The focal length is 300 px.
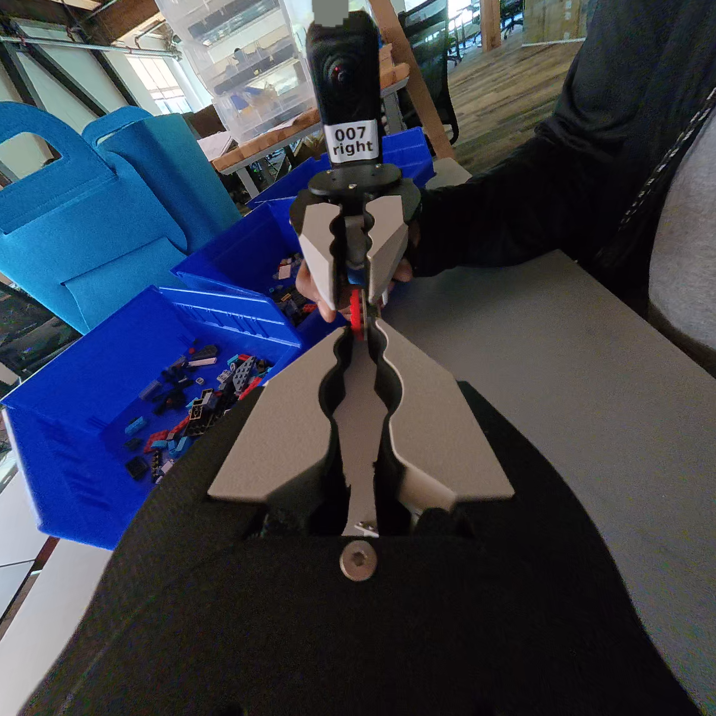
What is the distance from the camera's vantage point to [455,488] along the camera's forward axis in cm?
6.5

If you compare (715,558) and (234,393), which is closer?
(715,558)

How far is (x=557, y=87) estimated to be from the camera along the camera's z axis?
311.6 cm

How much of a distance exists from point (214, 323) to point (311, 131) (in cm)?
131.3

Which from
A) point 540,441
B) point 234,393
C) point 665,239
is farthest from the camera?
point 234,393

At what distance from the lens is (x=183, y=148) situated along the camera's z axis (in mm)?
512

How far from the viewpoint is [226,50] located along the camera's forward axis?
122.2cm

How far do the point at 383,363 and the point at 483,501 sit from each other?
54mm

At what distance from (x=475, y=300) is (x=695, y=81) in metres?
0.20

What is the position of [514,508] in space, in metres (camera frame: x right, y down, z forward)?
(0.032, 0.031, 0.062)

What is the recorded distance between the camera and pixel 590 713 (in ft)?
0.12

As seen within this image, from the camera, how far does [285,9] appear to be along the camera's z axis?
113.8cm

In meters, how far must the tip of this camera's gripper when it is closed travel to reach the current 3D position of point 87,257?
0.53

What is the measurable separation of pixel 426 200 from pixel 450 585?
346 mm

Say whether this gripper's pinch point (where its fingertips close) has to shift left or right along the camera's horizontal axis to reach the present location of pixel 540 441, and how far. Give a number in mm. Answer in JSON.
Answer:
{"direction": "right", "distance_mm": 127}

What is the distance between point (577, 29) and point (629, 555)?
625.5 cm

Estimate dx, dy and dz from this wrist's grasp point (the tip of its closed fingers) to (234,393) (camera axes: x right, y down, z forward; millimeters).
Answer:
(-146, 58, 203)

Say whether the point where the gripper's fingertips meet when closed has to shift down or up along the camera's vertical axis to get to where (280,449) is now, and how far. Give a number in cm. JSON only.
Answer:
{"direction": "down", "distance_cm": 3.9}

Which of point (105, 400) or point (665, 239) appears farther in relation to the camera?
point (105, 400)

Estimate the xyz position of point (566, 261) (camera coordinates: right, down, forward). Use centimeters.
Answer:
(21.9, -10.1, 31.5)

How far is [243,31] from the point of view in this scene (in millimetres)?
1184

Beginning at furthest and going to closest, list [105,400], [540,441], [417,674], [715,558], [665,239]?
[105,400] > [665,239] > [540,441] > [715,558] > [417,674]

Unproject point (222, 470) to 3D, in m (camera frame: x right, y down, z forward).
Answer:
(-0.031, 0.026, 0.069)

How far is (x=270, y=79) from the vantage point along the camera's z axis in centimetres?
126.2

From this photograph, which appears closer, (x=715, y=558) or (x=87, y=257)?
(x=715, y=558)

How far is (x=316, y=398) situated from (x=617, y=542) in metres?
0.19

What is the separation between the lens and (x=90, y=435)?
39.6 centimetres
